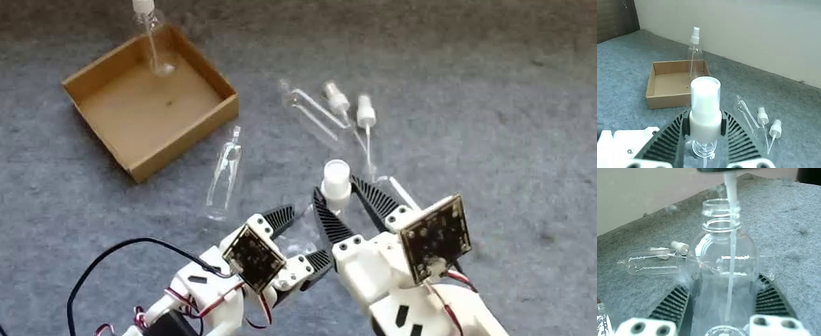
[request] How far from the camera would you say pixel x=725, y=326 is? Tell me briefly.
[reply] Somewhere near 9.2 centimetres.
[request] Pixel x=641, y=323 is it farther from camera than pixel x=767, y=276? Answer yes or no.
[reply] no
[request] Guess how far pixel x=805, y=251 is from the lens. Tell me briefly.
[reply] That's 28.3 centimetres.
[request] Compute the depth of pixel x=776, y=267 in camera coordinates. Tell me briefly.
[reply] About 26.2 centimetres from the camera.
[request] In this picture, how far from the camera is pixel x=756, y=201? Tell me briefly.
[reply] The depth is 46.1 centimetres.
[request] Along the viewing direction, how far away is pixel x=656, y=191? Tell me briefly.
[reply] 45.4 centimetres or so.
